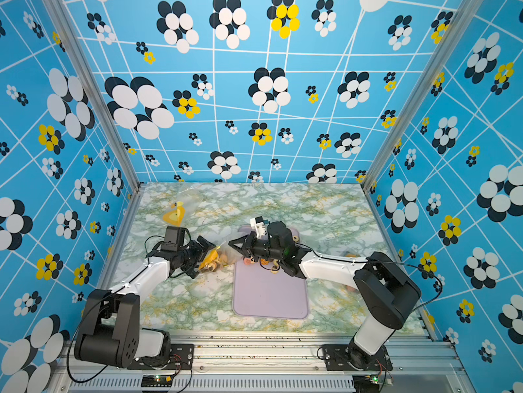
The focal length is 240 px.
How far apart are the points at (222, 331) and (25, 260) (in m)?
0.602
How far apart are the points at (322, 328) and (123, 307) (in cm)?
65.8
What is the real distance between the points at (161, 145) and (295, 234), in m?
0.718
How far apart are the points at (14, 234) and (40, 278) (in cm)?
15.2
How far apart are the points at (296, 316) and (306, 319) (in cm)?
3.5
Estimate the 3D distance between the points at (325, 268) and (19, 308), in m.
0.776
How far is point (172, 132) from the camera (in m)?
1.043
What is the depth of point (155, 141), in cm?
107.3
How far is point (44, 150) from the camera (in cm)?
68.6
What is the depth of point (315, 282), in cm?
91.0
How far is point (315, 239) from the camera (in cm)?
102.8
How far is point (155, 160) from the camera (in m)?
1.157
